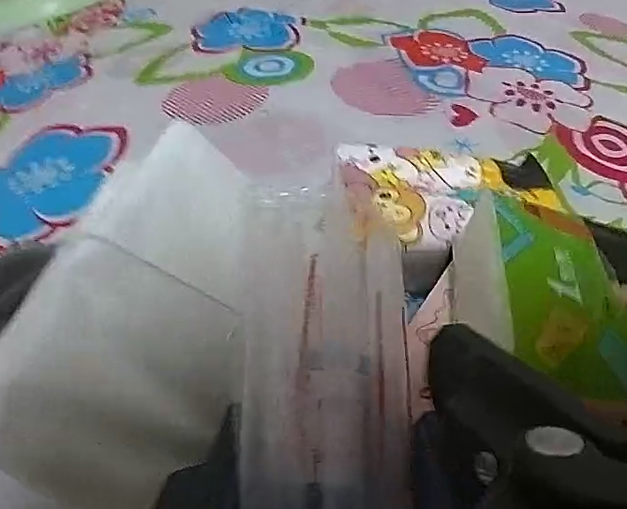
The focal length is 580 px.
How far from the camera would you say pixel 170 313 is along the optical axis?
0.354 ft

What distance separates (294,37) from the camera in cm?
33.9

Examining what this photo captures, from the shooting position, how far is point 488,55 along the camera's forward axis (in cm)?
31.5

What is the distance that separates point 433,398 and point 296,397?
1.01 inches

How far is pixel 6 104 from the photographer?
0.978 ft

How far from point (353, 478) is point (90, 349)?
0.174ft

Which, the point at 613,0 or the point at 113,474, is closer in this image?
the point at 113,474

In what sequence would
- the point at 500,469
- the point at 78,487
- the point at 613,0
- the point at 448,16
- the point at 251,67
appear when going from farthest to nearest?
1. the point at 613,0
2. the point at 448,16
3. the point at 251,67
4. the point at 78,487
5. the point at 500,469

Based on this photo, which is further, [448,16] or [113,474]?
[448,16]

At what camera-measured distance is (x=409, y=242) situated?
0.157 metres

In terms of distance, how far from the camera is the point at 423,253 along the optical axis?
0.156 meters

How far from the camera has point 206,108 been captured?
0.272 m

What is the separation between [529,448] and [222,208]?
83 mm

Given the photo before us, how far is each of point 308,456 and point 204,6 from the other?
0.378 m

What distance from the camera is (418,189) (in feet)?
0.575

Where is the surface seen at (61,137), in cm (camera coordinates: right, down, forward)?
(-12.4, -5.8, 26.2)

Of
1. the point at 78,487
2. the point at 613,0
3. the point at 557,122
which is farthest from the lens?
the point at 613,0

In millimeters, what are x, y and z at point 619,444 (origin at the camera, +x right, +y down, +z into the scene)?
(39, 24, 64)

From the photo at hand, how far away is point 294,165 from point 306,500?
0.158 meters

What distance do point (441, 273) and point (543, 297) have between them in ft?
0.123

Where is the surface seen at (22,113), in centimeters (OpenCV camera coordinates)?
(-16.2, -7.9, 28.6)

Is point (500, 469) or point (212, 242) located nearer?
point (500, 469)

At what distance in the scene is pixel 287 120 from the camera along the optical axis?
0.851 feet
